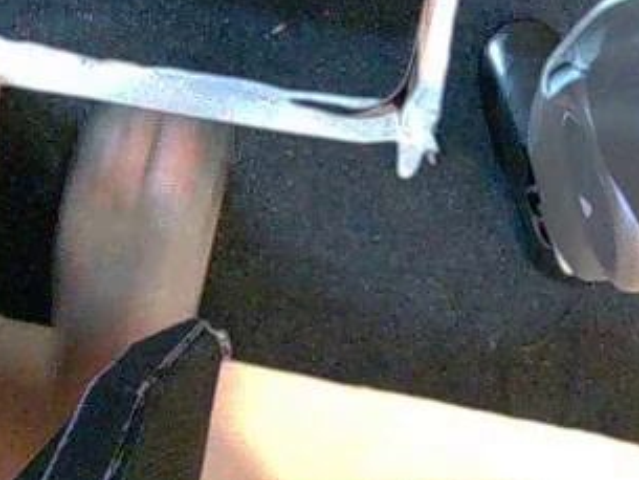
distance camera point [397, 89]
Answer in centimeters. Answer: 60.7 cm
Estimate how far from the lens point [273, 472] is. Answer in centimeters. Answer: 68.7 cm
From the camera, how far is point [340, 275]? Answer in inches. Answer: 25.4 in
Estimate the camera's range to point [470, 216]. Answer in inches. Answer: 24.7 in
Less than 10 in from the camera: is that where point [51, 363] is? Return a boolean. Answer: false
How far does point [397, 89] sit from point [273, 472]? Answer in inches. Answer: 12.5 in
